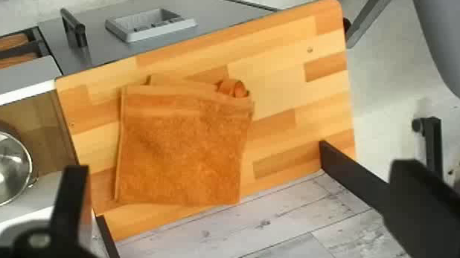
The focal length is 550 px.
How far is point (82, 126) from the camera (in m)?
0.695
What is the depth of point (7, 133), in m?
0.720
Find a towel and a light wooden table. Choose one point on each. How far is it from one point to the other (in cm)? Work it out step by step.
Towel: pixel (185, 146), depth ≈ 73.0 cm
Light wooden table: pixel (286, 42), depth ≈ 73.2 cm
Offset across the image ≈ 19.4 cm
Depth offset = 73.2 - 73.0 = 0.2 cm
Straight-line distance = √(offset across the image² + depth offset²) = √(19.4² + 0.2²) = 19.4 cm
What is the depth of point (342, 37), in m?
0.755
